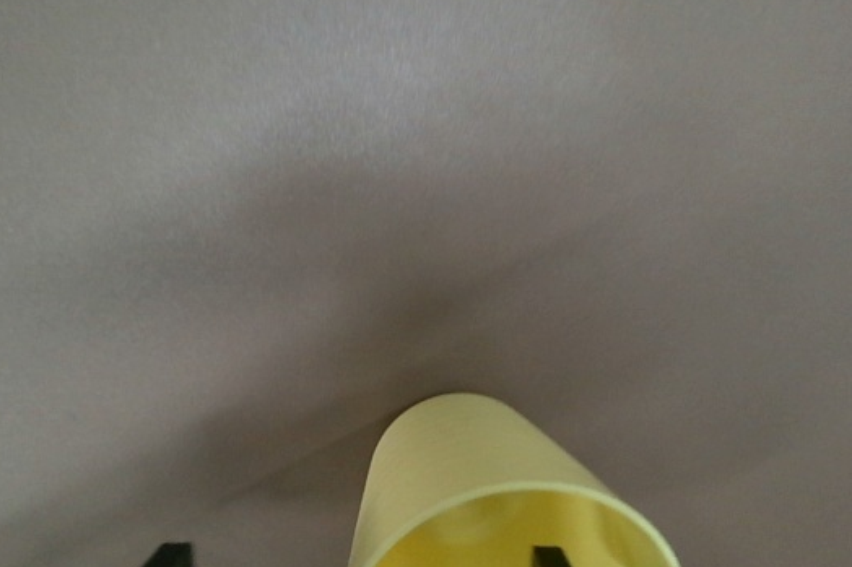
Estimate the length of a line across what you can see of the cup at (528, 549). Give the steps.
Actual span ≈ 6.8 cm
Opposite edges: (352, 549), (670, 549)
Apparent span = 670 − 352 = 318 px
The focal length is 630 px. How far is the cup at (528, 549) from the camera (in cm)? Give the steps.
Depth = focal length × actual span ÷ apparent span = 630 × 6.8 ÷ 318 = 13.5 cm
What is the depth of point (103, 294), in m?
0.188
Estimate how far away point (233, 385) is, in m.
0.198
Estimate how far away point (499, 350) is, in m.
0.203
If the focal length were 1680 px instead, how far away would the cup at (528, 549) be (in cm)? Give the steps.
Depth = focal length × actual span ÷ apparent span = 1680 × 6.8 ÷ 318 = 35.9 cm
